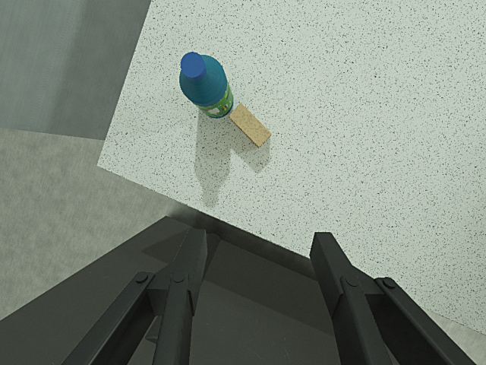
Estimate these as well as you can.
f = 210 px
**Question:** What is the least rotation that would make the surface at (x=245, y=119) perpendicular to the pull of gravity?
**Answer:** Roughly 0 degrees

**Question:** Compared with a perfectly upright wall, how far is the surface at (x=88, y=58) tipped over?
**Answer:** Roughly 0 degrees

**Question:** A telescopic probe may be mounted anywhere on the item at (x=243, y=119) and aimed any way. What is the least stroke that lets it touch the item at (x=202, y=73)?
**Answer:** Roughly 13 millimeters

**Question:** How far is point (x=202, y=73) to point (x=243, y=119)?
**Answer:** Roughly 129 millimeters

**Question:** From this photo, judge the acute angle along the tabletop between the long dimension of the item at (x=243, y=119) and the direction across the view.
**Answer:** Roughly 45 degrees

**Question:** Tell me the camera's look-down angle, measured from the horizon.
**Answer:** Roughly 83 degrees

